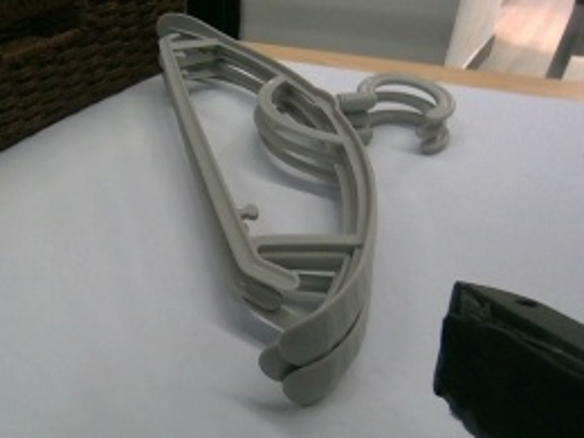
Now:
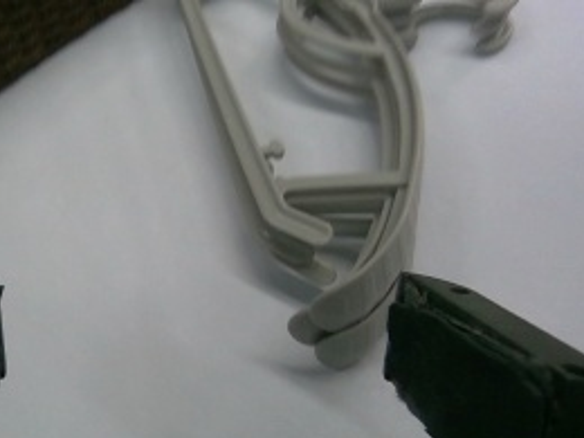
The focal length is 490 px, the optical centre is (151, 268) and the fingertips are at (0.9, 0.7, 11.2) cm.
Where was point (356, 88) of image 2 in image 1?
[321, 171]
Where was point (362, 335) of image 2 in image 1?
[325, 372]
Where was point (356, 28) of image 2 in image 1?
[321, 122]
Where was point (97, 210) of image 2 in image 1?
[84, 259]
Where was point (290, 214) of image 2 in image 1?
[263, 264]
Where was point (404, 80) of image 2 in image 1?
[361, 164]
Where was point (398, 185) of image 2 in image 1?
[355, 245]
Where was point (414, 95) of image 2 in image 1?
[369, 175]
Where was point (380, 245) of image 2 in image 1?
[342, 288]
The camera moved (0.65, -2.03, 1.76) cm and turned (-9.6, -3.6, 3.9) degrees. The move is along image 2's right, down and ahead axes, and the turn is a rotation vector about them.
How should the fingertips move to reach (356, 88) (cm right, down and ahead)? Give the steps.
Match in image 1: (321, 171)
Lens distortion: small
With the camera's turn undone = (321, 171) rotated by (9.6, 3.6, -3.9) degrees = (356, 65)
Disparity in y = 65 − 88 = -23 px
Pixels from centre = 65 − 268 = -203 px
Depth = (focal length × move down − pixels from centre × move ahead) ÷ disparity = (490 × (-2.03) − (-203) × 1.76) ÷ (-23) = (-994.7 − (-357.28)) ÷ (-23) = -637.42 ÷ (-23) = 27.7 cm
Right of the camera = (x − centre x) × depth ÷ focal length = (356 − 151) × 27.7 ÷ 490 = 11.6 cm
Down from the camera = (y − centre y) × depth ÷ focal length = (88 − 268) × 27.7 ÷ 490 = -10.2 cm
Offset = (right, down, depth) − fingertips = (11.6, -10.2, 27.7) − (0.9, 0.7, 11.2) = (10.7, -10.9, 16.5) cm
Between the fingers? no
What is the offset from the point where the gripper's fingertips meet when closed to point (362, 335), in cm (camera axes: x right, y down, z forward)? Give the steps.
Match in image 1: (325, 372)
Lens distortion: small
With the camera's turn undone = (325, 372) rotated by (9.6, 3.6, -3.9) degrees = (361, 277)
Disparity in y = 277 − 335 = -58 px
Pixels from centre = 277 − 268 = 9 px
Depth = (focal length × move down − pixels from centre × move ahead) ÷ disparity = (490 × (-2.03) − 9 × 1.76) ÷ (-58) = (-994.7 − 15.84) ÷ (-58) = -1010.54 ÷ (-58) = 17.4 cm
Right of the camera = (x − centre x) × depth ÷ focal length = (362 − 151) × 17.4 ÷ 490 = 7.5 cm
Down from the camera = (y − centre y) × depth ÷ focal length = (335 − 268) × 17.4 ÷ 490 = 2.4 cm
Offset = (right, down, depth) − fingertips = (7.5, 2.4, 17.4) − (0.9, 0.7, 11.2) = (6.6, 1.7, 6.2) cm
Between the fingers? no
